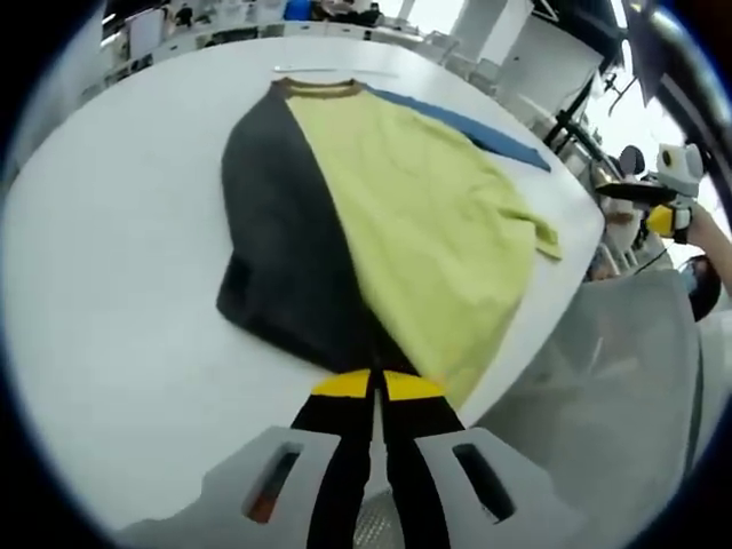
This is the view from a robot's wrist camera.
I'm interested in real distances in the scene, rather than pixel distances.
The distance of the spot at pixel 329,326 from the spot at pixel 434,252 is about 0.092 m.
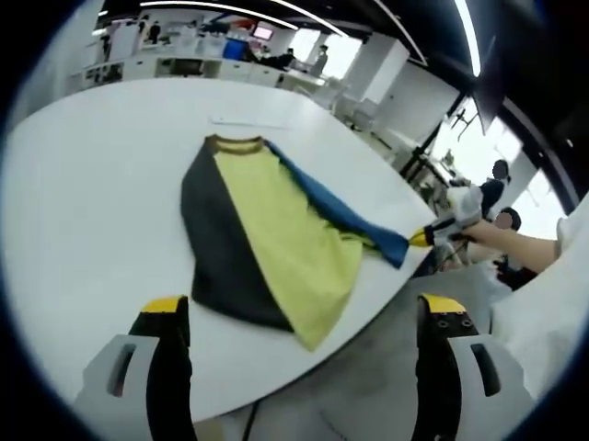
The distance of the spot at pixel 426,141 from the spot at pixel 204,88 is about 1.127 m.
